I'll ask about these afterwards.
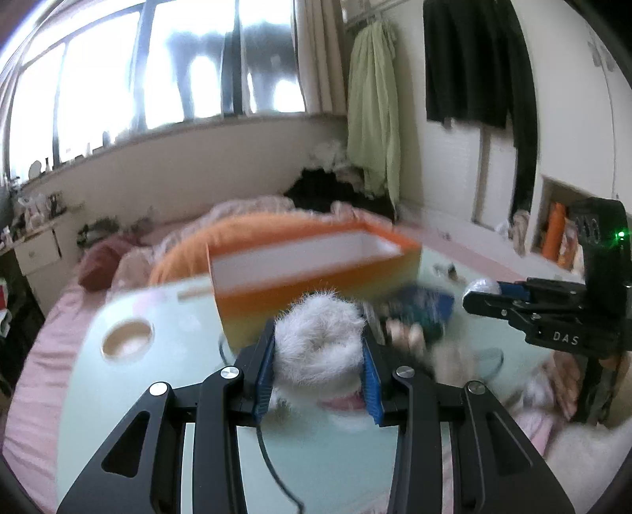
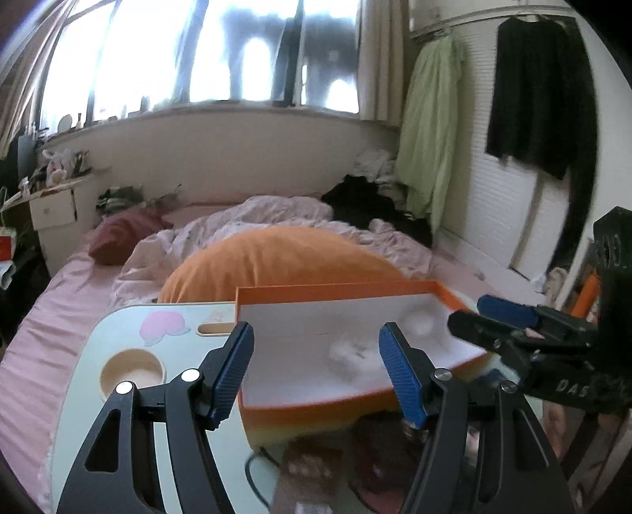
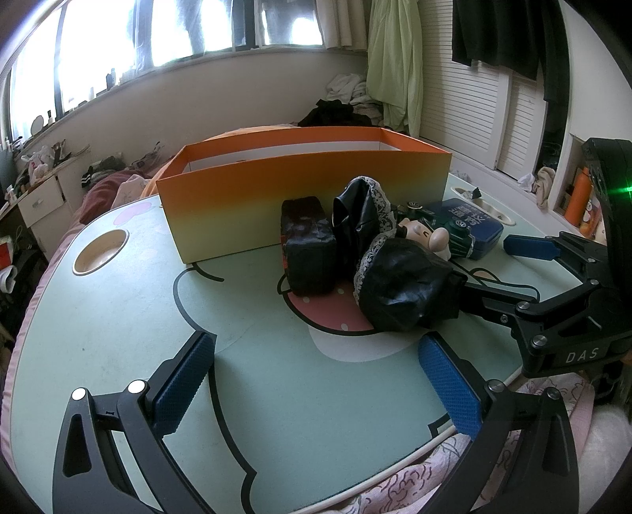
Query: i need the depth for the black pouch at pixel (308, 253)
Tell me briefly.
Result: Approximately 12.2 centimeters.
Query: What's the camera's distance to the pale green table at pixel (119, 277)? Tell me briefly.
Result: 15.5 centimeters or so.
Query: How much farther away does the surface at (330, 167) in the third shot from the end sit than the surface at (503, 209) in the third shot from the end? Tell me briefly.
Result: Roughly 69.5 centimeters.
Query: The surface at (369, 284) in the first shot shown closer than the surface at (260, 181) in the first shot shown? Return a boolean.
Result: true
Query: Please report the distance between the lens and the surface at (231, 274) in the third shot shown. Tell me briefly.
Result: It's about 15.9 centimeters away.
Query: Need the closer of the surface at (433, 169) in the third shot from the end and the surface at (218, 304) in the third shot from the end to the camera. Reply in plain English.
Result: The surface at (218, 304) in the third shot from the end.
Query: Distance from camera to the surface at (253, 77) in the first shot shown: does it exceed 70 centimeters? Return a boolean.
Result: true
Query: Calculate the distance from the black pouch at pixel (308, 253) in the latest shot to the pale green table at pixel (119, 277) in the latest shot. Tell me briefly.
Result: roughly 16.6 centimeters
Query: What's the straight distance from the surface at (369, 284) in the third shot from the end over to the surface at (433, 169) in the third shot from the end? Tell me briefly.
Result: About 107.9 centimeters apart.
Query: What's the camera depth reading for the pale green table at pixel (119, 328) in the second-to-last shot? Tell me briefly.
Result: Roughly 21.3 centimeters from the viewpoint.
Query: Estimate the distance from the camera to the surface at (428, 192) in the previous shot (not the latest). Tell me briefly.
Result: It's roughly 110.9 centimeters from the lens.
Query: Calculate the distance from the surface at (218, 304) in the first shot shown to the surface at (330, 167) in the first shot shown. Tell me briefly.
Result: I'd say 146.7 centimeters.
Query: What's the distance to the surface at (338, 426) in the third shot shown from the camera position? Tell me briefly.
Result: 8.6 centimeters, roughly.
